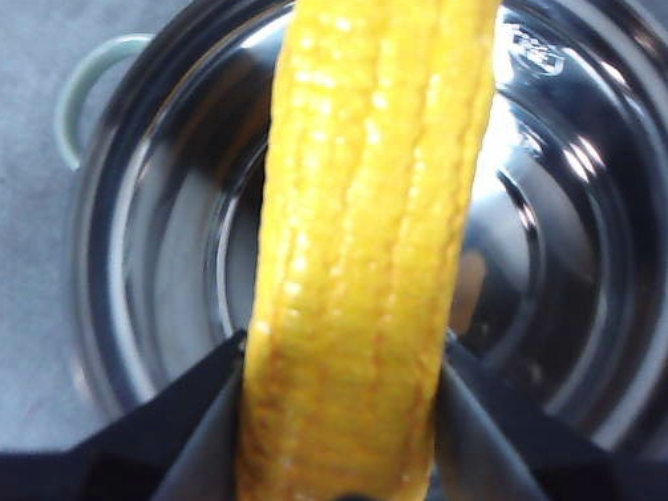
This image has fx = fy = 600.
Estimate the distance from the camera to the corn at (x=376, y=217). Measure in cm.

9.7

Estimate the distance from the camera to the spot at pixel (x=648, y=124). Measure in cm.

19.6

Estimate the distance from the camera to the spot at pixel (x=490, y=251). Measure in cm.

30.3

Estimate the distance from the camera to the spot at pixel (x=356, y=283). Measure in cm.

9.8

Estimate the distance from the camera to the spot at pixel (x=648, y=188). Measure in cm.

20.3

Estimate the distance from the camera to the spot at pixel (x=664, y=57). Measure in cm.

18.5

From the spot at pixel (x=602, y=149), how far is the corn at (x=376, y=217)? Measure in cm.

15.8

